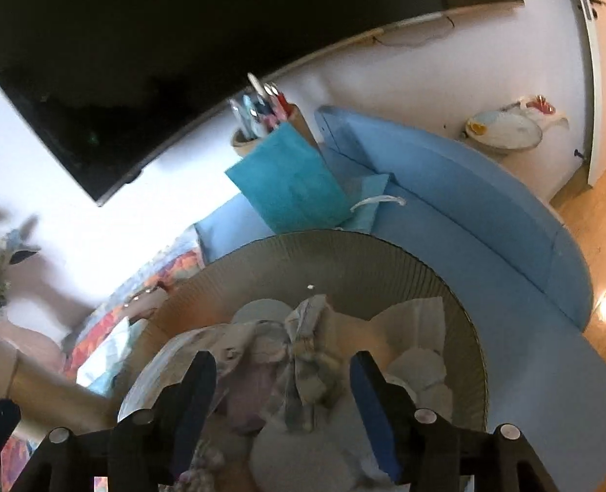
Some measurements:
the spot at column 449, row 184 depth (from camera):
26.2 centimeters.
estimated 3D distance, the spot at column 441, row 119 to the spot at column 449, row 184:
47.5 centimeters.
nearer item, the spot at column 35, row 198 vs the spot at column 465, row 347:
The spot at column 465, row 347.
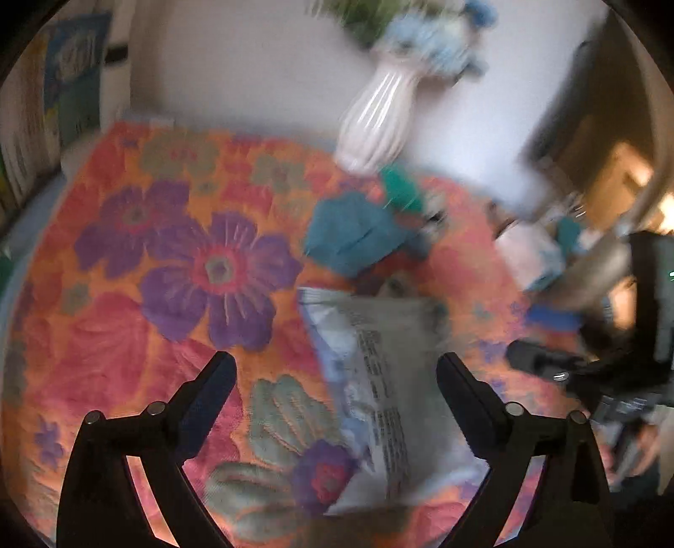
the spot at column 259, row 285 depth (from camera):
16.3 centimeters.
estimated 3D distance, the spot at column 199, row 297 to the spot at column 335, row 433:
11.2 centimeters.
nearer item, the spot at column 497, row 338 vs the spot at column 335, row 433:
The spot at column 335, row 433.
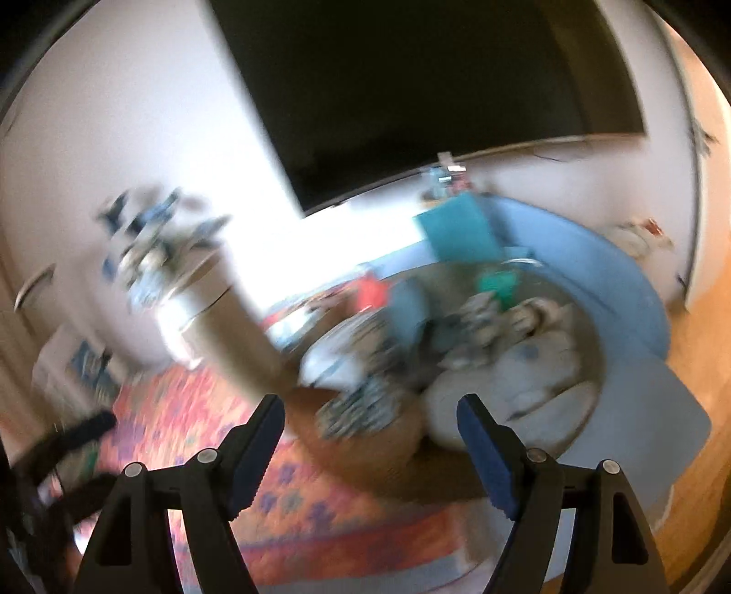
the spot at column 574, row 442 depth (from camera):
16.6 centimeters.
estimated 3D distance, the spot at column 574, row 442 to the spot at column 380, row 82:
51.6 centimeters.
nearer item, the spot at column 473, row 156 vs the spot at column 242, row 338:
The spot at column 242, row 338.
